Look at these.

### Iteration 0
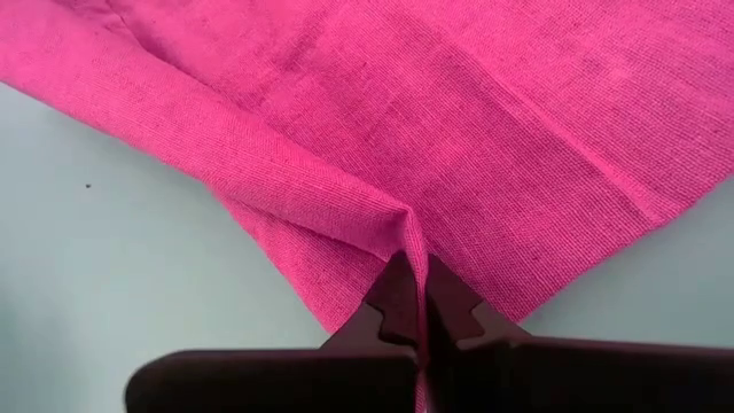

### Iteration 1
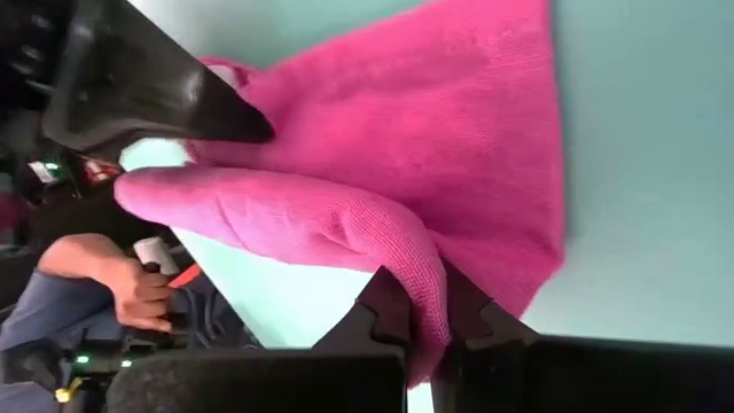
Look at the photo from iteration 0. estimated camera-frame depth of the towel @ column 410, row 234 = 10.9 centimetres.
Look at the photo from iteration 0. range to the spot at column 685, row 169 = 10.3 centimetres.
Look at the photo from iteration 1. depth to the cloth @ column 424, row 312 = 7.8 centimetres.
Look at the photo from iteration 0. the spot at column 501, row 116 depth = 12.0 centimetres.
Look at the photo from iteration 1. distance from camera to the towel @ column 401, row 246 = 9.4 centimetres.
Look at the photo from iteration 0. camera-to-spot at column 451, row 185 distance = 12.1 centimetres.
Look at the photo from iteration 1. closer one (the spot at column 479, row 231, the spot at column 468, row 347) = The spot at column 468, row 347.
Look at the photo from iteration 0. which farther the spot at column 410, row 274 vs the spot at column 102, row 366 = The spot at column 102, row 366.
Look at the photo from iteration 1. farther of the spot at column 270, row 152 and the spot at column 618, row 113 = The spot at column 270, row 152.
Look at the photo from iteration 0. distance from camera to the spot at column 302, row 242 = 12.7 centimetres.
